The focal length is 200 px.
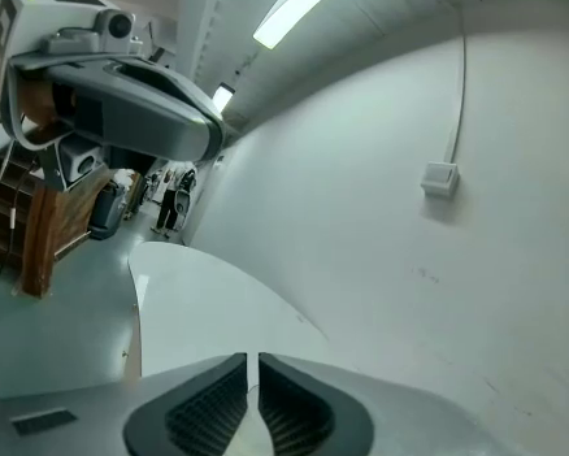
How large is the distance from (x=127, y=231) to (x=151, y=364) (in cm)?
357.5

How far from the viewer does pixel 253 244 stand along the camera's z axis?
1349 millimetres

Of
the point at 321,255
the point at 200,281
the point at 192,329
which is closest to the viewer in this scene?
the point at 192,329

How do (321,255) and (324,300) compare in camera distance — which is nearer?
(324,300)

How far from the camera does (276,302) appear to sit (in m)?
0.72

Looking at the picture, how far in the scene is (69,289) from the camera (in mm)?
938

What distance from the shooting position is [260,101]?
298.5cm

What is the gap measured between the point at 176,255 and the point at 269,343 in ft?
1.61

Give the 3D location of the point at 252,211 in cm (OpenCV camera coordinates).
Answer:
(-26.3, -14.5, 163.2)

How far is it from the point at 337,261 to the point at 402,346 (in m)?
0.38

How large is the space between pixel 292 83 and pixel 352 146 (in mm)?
1945

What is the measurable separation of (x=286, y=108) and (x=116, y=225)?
2721 mm

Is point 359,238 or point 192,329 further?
point 359,238

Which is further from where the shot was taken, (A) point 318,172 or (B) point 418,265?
(A) point 318,172

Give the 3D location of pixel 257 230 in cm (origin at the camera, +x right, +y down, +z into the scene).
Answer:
(-19.0, 1.6, 140.5)

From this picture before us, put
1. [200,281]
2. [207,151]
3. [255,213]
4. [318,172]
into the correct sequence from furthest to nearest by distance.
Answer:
[255,213]
[318,172]
[200,281]
[207,151]

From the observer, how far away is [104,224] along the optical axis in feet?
6.09

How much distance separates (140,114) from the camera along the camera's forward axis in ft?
0.25

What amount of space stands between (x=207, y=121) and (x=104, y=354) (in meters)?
1.47

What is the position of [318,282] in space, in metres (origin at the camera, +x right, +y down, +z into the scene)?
(0.141, 0.214, 0.763)

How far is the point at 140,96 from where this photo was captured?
0.07 meters

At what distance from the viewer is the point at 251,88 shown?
270.6cm

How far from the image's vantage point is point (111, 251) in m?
1.86
